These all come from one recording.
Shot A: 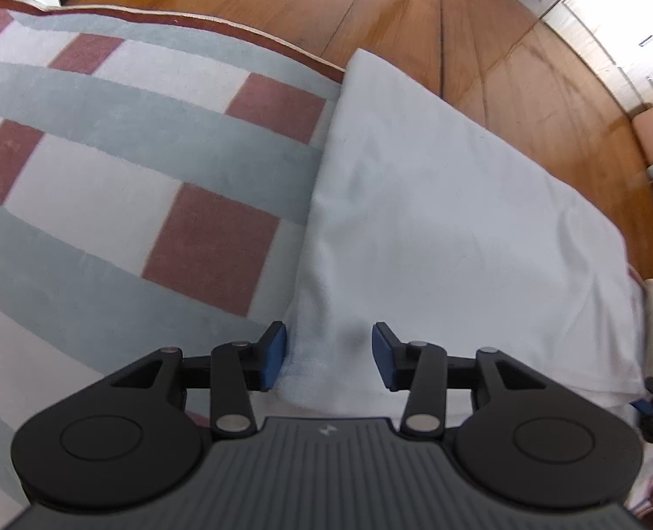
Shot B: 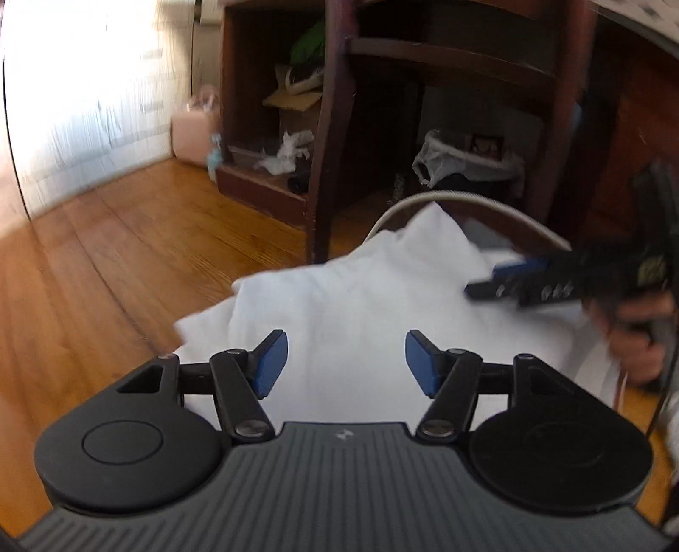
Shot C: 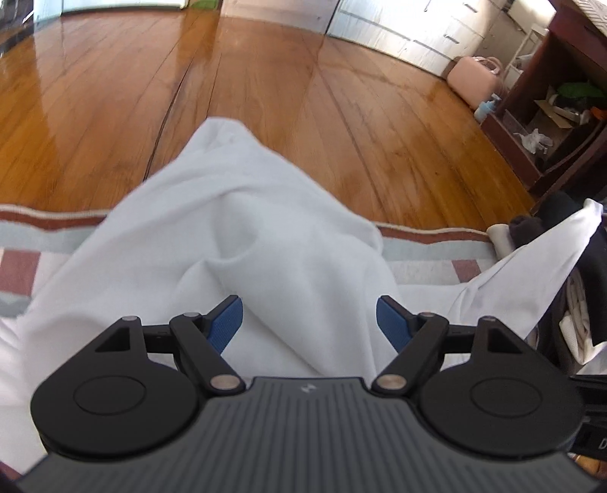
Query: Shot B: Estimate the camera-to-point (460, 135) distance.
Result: 0.705 m
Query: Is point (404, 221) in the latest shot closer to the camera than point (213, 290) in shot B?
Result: yes
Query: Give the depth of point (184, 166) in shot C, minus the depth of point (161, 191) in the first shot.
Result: 0.148 m
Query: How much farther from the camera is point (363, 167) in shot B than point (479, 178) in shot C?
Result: 0.163 m
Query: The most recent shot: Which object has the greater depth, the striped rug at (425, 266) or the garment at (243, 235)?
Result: the striped rug
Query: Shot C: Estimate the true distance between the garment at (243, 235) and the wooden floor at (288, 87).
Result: 0.446 m
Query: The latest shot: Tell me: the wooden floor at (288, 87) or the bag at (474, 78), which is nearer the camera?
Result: the wooden floor
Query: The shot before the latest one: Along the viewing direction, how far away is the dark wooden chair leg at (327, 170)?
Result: 0.490 m
